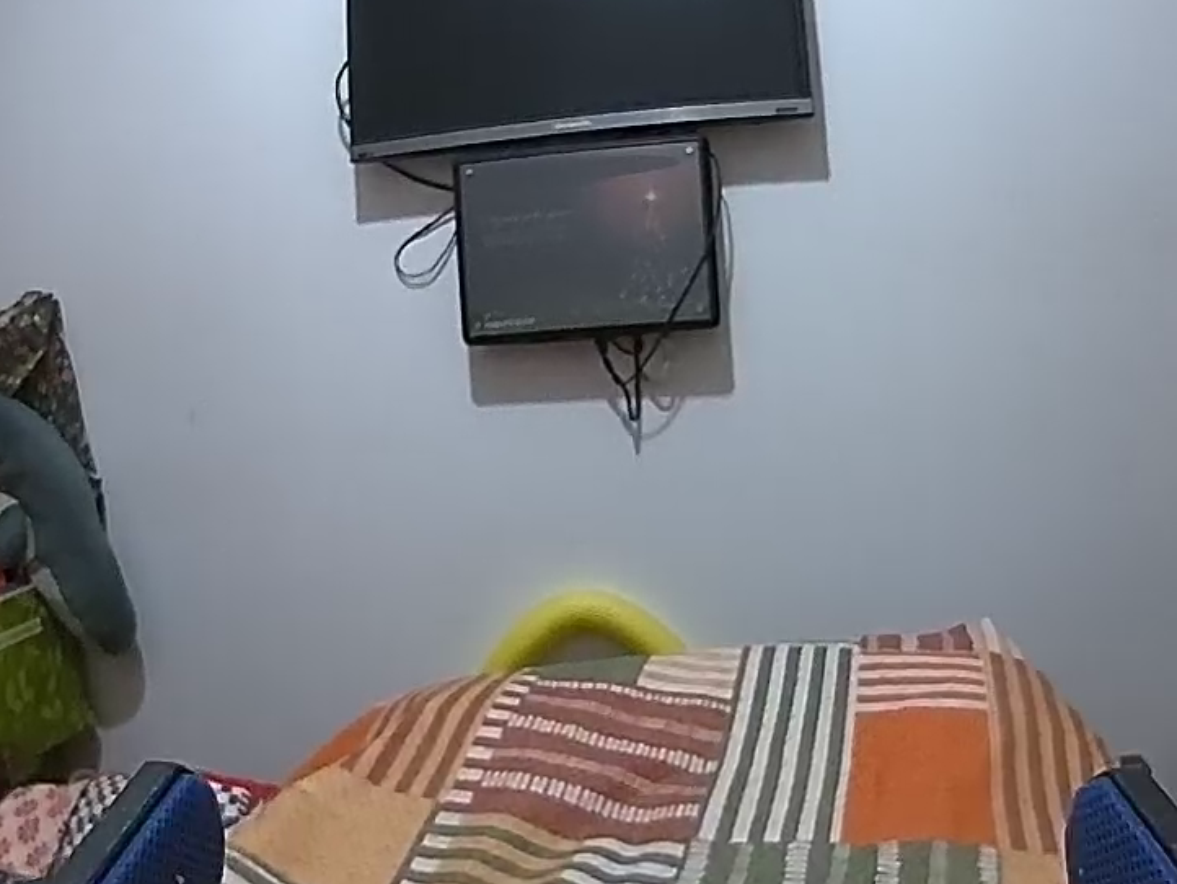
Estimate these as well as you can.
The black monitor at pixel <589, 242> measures 393 mm across.
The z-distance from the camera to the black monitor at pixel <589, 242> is 1482 mm.
